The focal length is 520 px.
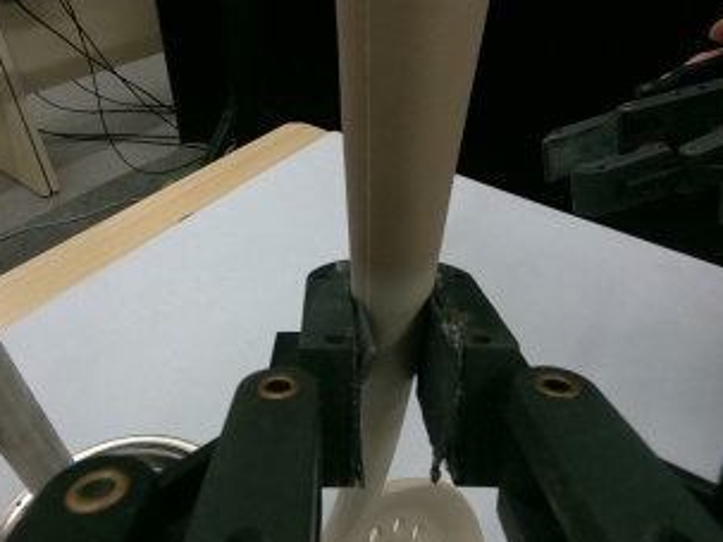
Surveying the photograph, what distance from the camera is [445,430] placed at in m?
0.084

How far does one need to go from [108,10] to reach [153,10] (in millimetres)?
163

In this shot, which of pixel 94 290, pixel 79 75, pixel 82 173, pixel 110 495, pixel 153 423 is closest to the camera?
pixel 110 495

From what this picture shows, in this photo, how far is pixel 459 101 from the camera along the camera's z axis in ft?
0.212

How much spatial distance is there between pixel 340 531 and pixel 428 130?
0.462 feet

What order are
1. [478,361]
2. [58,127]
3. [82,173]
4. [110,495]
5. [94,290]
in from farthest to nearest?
[58,127], [82,173], [94,290], [478,361], [110,495]

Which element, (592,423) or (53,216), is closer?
(592,423)

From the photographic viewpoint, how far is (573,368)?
1.271ft

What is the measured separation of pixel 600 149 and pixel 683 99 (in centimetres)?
4.3

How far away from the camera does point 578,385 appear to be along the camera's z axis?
7.1 cm

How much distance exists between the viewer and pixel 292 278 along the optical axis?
445 millimetres

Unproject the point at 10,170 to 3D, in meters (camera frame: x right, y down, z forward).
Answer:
(-1.210, -0.346, 1.730)

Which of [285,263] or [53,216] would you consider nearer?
[285,263]

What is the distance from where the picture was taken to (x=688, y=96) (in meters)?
0.252

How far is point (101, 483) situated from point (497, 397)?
5.4 cm

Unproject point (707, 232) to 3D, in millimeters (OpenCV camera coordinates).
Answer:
(662, -73, 1008)

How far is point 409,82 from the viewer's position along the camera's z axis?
0.198 feet

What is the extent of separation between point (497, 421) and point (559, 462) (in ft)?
0.074

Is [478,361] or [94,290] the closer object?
[478,361]

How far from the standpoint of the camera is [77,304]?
16.01 inches

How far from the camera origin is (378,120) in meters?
0.064

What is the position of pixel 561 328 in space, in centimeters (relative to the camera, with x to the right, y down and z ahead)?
(15.9, 4.6, 41.7)

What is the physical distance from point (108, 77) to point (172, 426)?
2.198 meters
